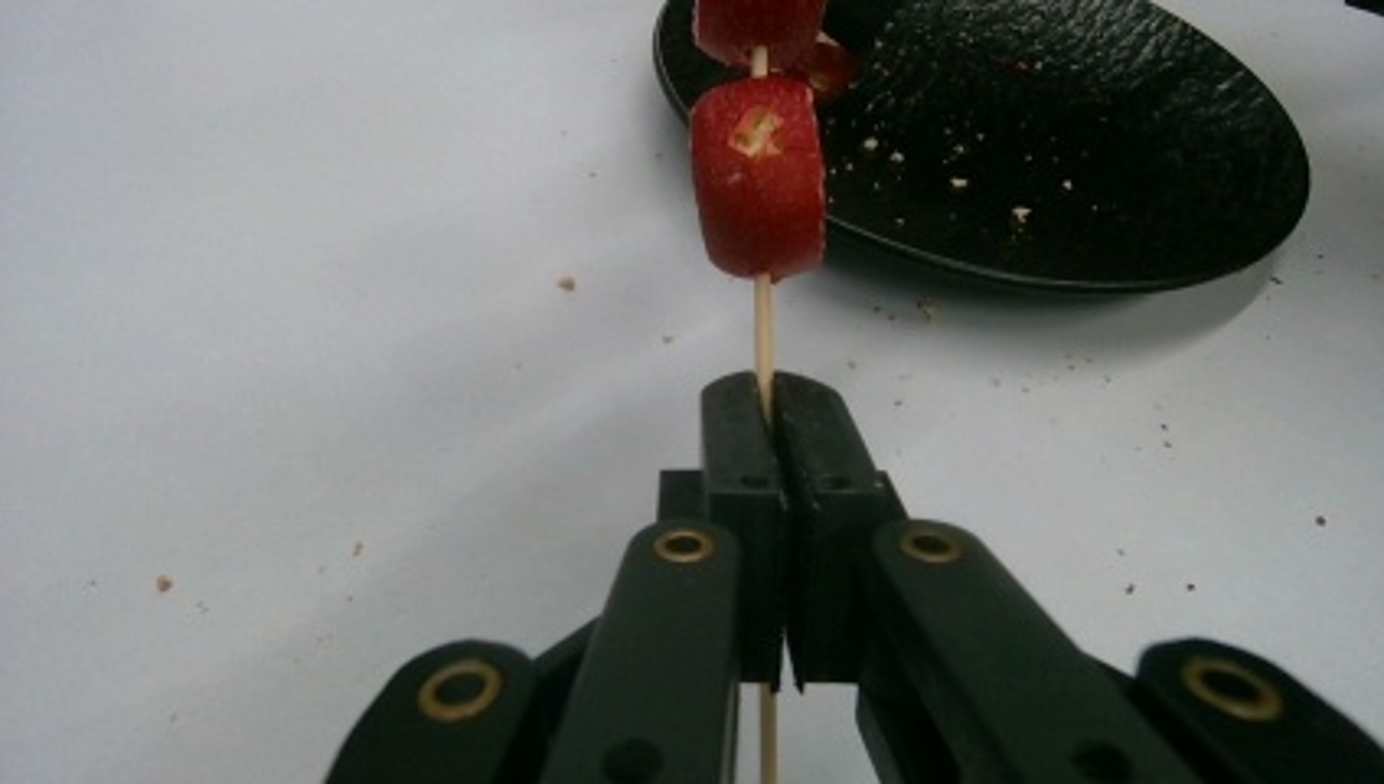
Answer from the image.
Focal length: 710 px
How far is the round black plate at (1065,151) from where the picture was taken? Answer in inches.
9.0

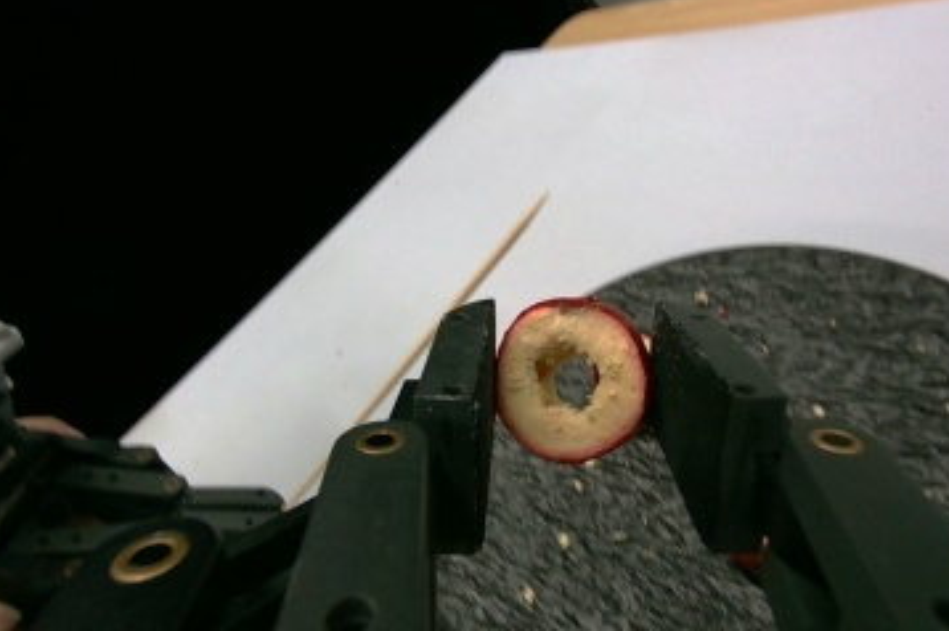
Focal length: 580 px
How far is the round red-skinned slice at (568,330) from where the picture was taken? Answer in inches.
3.3

